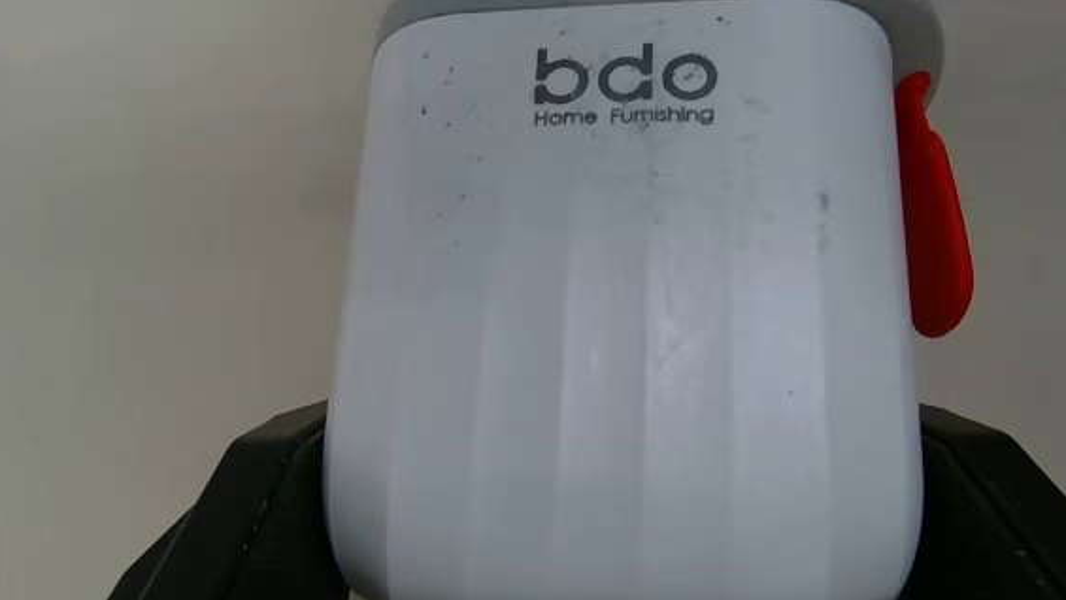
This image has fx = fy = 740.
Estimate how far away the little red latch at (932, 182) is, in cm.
8.8
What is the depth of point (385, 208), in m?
0.079
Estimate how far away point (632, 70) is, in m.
0.078
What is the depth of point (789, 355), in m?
0.068
